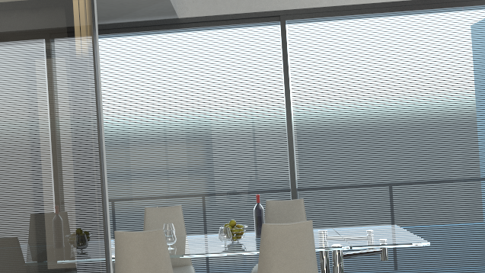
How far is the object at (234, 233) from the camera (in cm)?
496.9
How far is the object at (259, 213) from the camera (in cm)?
509.1
